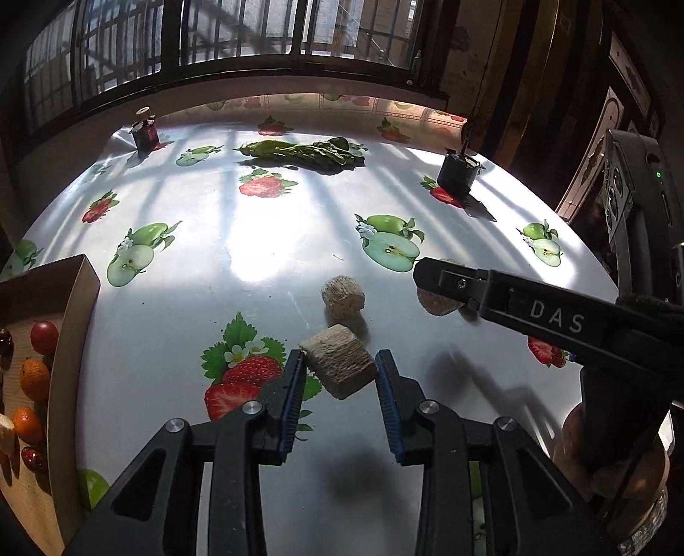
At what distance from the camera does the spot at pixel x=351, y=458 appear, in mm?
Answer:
129 mm.
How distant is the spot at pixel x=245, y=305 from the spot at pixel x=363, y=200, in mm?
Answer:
195 mm.
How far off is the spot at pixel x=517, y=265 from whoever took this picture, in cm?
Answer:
27.5 cm.
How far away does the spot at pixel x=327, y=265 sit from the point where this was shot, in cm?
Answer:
22.6 cm.
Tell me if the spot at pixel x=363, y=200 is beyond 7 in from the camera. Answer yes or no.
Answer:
Yes.
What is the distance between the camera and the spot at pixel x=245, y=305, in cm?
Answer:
18.8 cm.
